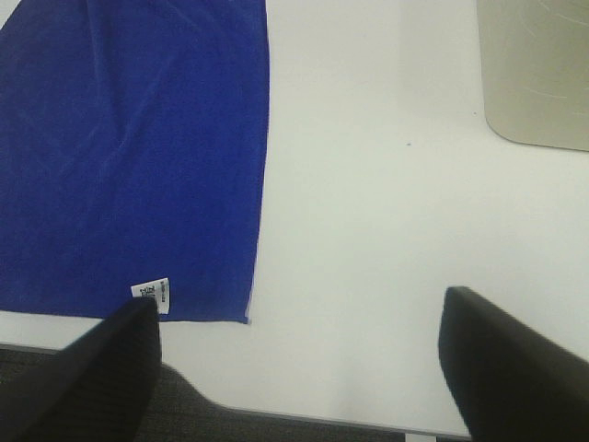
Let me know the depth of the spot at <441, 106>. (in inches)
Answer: 18.3 inches
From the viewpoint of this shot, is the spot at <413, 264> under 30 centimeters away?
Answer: no
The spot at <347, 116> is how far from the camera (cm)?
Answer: 45.8 centimeters
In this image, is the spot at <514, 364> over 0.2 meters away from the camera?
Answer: no
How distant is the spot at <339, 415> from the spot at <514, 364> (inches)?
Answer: 9.8 inches
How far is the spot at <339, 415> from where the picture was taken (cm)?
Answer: 30.9 centimeters
